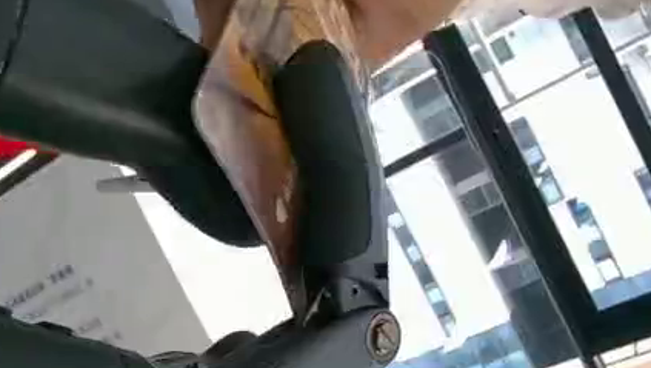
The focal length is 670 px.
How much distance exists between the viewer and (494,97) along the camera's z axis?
3615mm

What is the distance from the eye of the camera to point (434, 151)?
3.852 metres

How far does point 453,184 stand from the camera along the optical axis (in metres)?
3.806

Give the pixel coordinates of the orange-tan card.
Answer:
(251,107)

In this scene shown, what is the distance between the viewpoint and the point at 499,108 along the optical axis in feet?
11.785

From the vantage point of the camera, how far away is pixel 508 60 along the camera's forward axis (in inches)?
141.46

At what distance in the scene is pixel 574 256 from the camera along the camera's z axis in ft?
11.407
